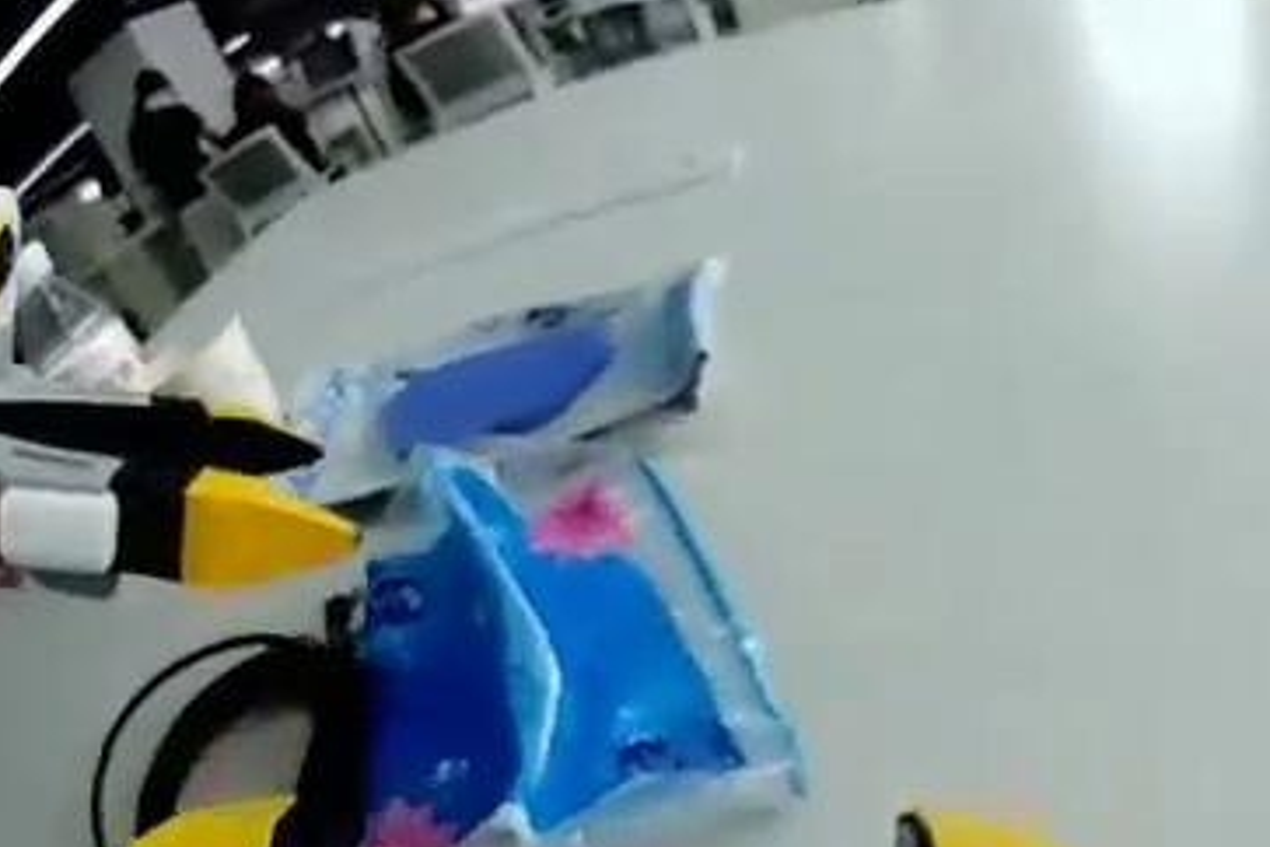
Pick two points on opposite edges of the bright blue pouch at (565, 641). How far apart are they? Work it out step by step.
Actual size: about 9.5 cm
Endpoints: (375, 701), (722, 592)
Size in pixels = sqrt((722 - 375)^2 + (701 - 592)^2) = 364 px
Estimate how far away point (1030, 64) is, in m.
0.432
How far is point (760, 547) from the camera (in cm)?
20.5
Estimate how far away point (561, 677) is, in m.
0.164
